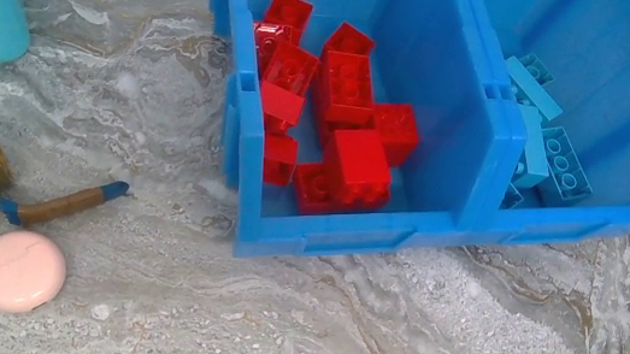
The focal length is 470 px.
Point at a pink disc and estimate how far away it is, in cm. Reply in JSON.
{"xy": [18, 273], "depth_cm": 27.4}
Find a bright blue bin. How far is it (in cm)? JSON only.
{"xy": [439, 63], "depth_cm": 31.9}
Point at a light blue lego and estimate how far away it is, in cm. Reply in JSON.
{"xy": [529, 93], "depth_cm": 38.8}
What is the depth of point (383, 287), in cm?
34.1
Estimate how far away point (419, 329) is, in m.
0.336
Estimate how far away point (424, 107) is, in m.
0.339
